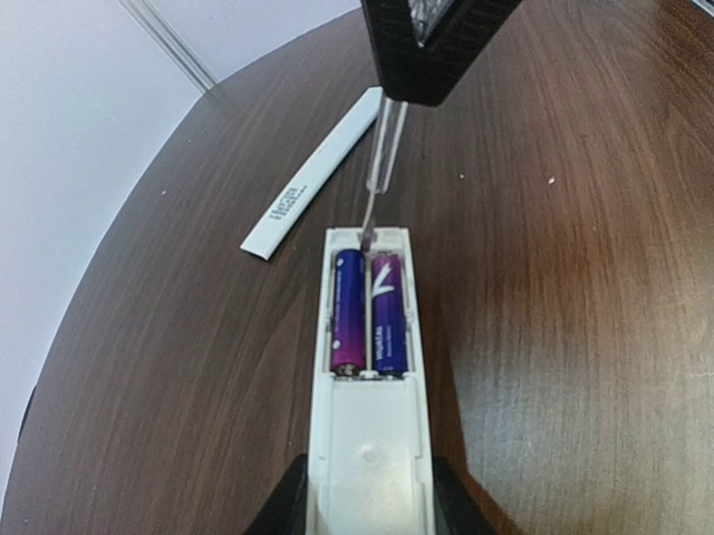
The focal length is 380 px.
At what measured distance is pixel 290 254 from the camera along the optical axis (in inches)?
7.75

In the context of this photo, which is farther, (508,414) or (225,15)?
(225,15)

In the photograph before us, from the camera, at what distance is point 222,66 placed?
0.63 meters

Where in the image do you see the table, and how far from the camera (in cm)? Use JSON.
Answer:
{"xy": [558, 279], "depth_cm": 11.8}

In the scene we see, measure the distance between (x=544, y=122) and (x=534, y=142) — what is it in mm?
16

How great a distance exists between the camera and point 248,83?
475 millimetres

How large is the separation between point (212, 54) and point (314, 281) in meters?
0.68

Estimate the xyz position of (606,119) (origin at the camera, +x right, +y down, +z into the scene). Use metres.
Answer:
(0.113, -0.075, 0.141)

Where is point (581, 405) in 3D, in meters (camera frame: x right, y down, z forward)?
(0.063, 0.037, 0.094)

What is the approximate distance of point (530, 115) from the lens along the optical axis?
16.6 centimetres

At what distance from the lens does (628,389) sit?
0.09 meters

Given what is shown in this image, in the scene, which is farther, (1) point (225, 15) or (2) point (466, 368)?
(1) point (225, 15)

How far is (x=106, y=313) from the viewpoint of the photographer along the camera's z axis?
0.30 meters

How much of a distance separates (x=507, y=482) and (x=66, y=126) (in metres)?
0.66

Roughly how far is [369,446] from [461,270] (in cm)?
8.0

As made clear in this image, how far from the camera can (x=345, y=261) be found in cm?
12.1

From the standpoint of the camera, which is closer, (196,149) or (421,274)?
(421,274)

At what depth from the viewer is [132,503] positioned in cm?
15.6

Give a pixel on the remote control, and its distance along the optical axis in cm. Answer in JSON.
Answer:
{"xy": [370, 446], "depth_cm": 8.1}
